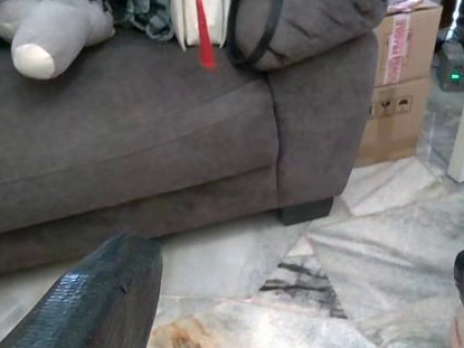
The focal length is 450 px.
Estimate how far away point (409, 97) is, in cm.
119.0
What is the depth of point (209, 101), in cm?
83.6
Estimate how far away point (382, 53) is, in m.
1.09
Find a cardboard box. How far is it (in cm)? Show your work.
Location: (405, 34)
Endpoints: (407, 13), (409, 80)
Apparent size = √((409 − 407)² + (80 − 13)²) = 67 px
Real size ≈ 16.2 cm
Depth = focal length × real size ÷ apparent size = 450 × 16.2 ÷ 67 = 108.8 cm
